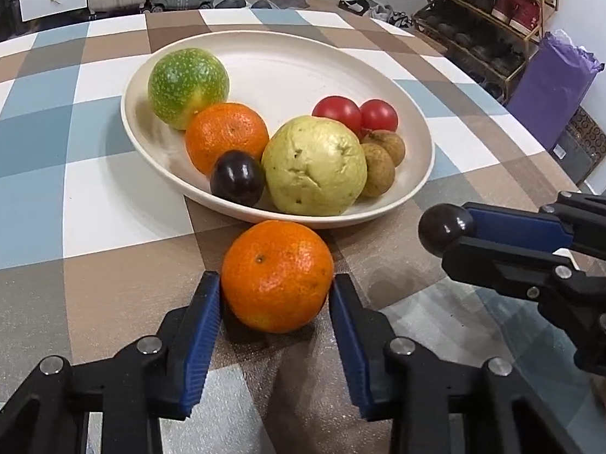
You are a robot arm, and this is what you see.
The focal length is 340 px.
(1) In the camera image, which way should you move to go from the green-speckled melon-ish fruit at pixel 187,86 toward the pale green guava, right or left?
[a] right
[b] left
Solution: [a] right
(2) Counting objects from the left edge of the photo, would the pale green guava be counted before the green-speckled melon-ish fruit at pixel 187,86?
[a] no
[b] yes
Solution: [a] no
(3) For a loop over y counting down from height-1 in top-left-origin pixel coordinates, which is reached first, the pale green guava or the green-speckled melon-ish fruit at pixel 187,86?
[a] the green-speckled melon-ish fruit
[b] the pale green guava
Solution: [b] the pale green guava
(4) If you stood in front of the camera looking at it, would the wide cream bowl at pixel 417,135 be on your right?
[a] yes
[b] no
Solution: [b] no
